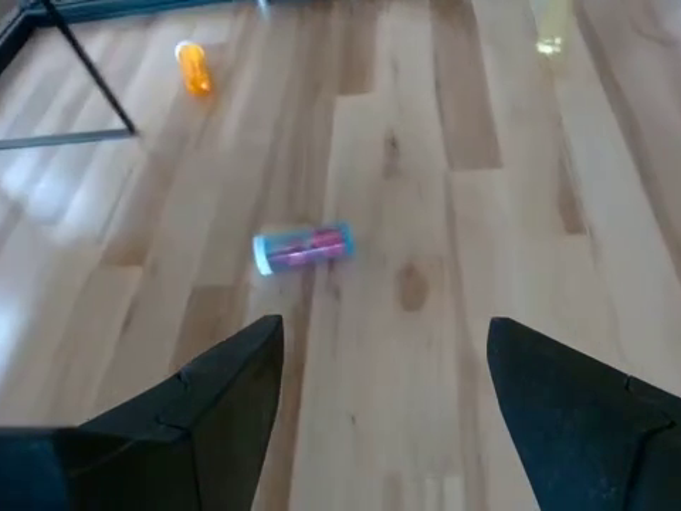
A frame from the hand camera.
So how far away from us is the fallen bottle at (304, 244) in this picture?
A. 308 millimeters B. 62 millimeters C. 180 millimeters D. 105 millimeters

A.

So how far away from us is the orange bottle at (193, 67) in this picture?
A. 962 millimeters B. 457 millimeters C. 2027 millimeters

B.

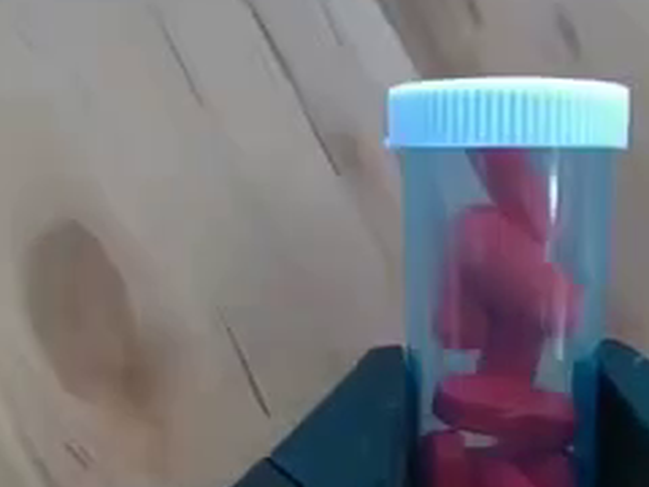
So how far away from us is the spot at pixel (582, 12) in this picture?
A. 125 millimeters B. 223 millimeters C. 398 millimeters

A.

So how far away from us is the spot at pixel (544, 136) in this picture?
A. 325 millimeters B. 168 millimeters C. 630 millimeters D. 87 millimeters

D.

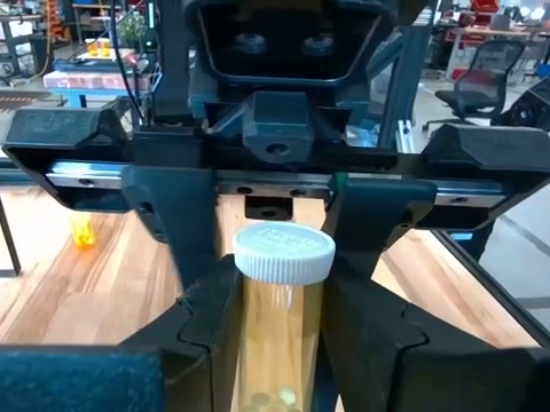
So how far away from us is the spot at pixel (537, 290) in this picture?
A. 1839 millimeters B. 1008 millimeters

A.

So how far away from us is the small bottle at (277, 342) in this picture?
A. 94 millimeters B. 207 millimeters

A.

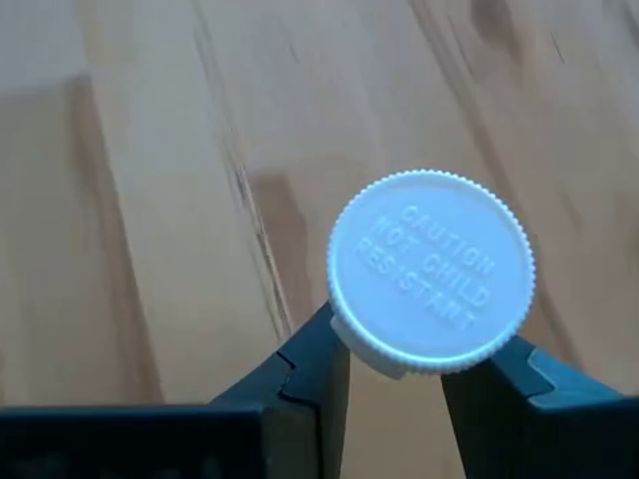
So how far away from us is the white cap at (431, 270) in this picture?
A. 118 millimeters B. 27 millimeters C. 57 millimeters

C.

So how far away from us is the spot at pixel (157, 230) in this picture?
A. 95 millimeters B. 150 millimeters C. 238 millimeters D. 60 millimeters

B.

